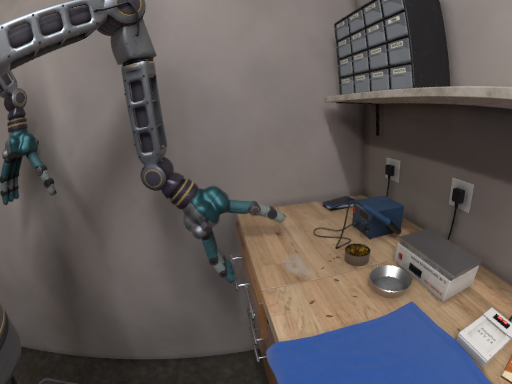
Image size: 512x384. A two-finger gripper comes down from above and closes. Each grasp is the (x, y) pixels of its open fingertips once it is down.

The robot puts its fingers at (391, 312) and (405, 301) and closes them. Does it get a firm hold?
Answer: No

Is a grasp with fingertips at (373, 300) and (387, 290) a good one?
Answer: Yes

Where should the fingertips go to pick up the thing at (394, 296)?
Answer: [[367, 290], [406, 296]]

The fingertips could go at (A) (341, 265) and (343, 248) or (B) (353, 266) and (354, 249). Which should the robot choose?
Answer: B

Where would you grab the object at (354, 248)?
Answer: [[340, 255], [373, 258]]

